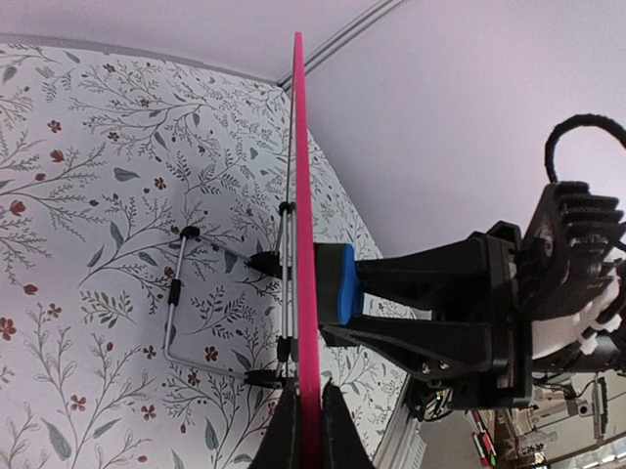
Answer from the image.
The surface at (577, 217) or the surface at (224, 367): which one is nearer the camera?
surface at (577, 217)

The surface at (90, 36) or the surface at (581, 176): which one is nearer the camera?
surface at (90, 36)

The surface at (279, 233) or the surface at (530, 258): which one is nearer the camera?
surface at (530, 258)

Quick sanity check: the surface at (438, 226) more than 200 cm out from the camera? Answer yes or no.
No.

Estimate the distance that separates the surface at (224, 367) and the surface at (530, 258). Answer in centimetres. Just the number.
29.7

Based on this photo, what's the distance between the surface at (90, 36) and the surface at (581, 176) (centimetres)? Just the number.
94.8

